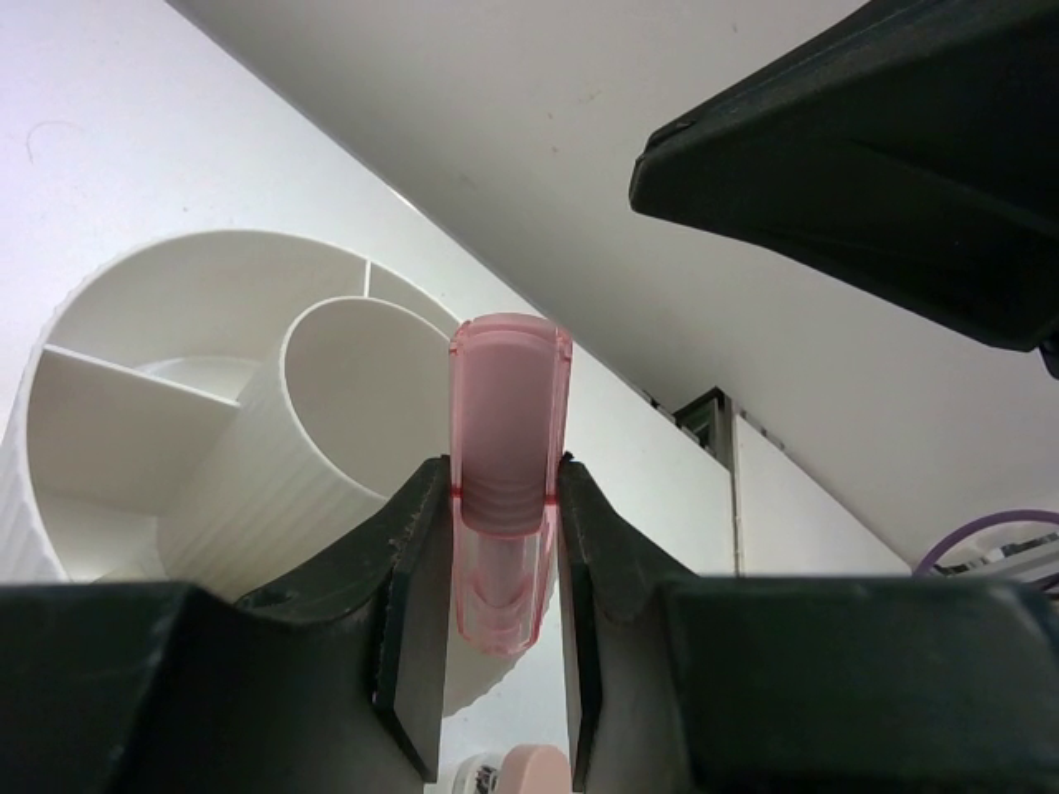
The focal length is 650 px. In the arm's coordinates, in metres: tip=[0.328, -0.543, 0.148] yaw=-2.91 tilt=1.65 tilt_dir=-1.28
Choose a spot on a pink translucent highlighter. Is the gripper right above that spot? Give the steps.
Pink translucent highlighter: at (507, 434)
Where the gripper would land: (506, 478)
Gap right in the picture ≈ -0.008 m
Gap up in the picture ≈ 0.002 m
Picture right, in the arm's axes = (cos(yaw), sin(yaw)) = (cos(-2.91), sin(-2.91)) = (-0.973, -0.230)
Picture up, in the arm's axes = (-sin(yaw), cos(yaw)) = (0.230, -0.973)
Move = gap right · picture right + gap up · picture up = -0.008 · (-0.973, -0.230) + 0.002 · (0.230, -0.973) = (0.008, 0.000) m
Target = tip + move = (0.328, -0.543) + (0.008, 0.000) = (0.336, -0.543) m
Length of the move = √(0.008² + 0.000²) = 0.008 m
Lined up (within 0.02 m)? 0.008 < 0.02, so yes
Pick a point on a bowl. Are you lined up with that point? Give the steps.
Bowl: at (151, 416)
Where the gripper would land: (506, 478)
Gap right in the picture ≈ -0.072 m
Gap up in the picture ≈ 0.010 m
Picture right, in the arm's axes = (cos(yaw), sin(yaw)) = (cos(-2.91), sin(-2.91)) = (-0.973, -0.230)
Picture up, in the arm's axes = (-sin(yaw), cos(yaw)) = (0.230, -0.973)
Move = gap right · picture right + gap up · picture up = -0.072 · (-0.973, -0.230) + 0.010 · (0.230, -0.973) = (0.072, 0.007) m
Target = tip + move = (0.328, -0.543) + (0.072, 0.007) = (0.400, -0.536) m
Length of the move = √(0.072² + 0.007²) = 0.072 m
Lined up (within 0.02 m)? 0.072 ≥ 0.02, so no
